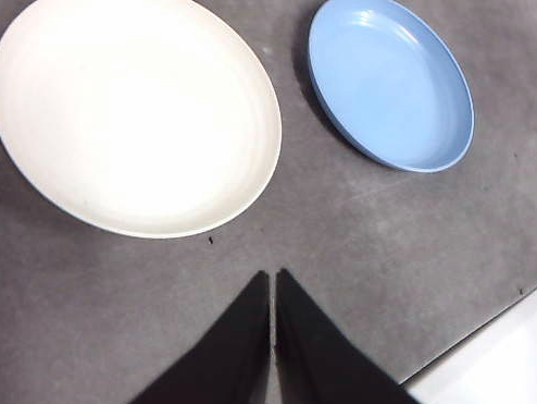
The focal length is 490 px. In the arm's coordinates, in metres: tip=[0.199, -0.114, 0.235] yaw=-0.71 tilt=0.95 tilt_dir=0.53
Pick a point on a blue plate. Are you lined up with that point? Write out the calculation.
Blue plate: pixel (389, 83)
Where the gripper would land if lowered vertically: (124, 383)
Gap right in the image ≈ 0.223 m
Gap up in the image ≈ 0.293 m
Image right, in the arm's axes = (cos(yaw), sin(yaw)) = (cos(-0.71), sin(-0.71)) = (0.758, -0.652)
Image up, in the arm's axes = (-sin(yaw), cos(yaw)) = (0.652, 0.758)
Move = gap right × image right + gap up × image up = 0.223 × (0.758, -0.652) + 0.293 × (0.652, 0.758) = (0.360, 0.077) m
Goal = tip + move = (0.199, -0.114) + (0.360, 0.077) = (0.559, -0.037) m
Distance to move = √(0.360² + 0.077²) = 0.368 m
Lined up (within 0.02 m)? 0.368 ≥ 0.02, so no
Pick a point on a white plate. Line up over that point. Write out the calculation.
White plate: pixel (136, 110)
Where the gripper would land if lowered vertically: (124, 383)
Gap right in the image ≈ -0.022 m, ignoring height (the point only appears right of the landing spot because of the viewpoint)
Gap up in the image ≈ 0.180 m
Image right, in the arm's axes = (cos(yaw), sin(yaw)) = (cos(-0.71), sin(-0.71)) = (0.758, -0.652)
Image up, in the arm's axes = (-sin(yaw), cos(yaw)) = (0.652, 0.758)
Move = gap right × image right + gap up × image up = -0.022 × (0.758, -0.652) + 0.180 × (0.652, 0.758) = (0.101, 0.151) m
Goal = tip + move = (0.199, -0.114) + (0.101, 0.151) = (0.300, 0.037) m
Distance to move = √(0.101² + 0.151²) = 0.182 m
Lined up to begin with (within 0.02 m)? 0.182 ≥ 0.02, so no
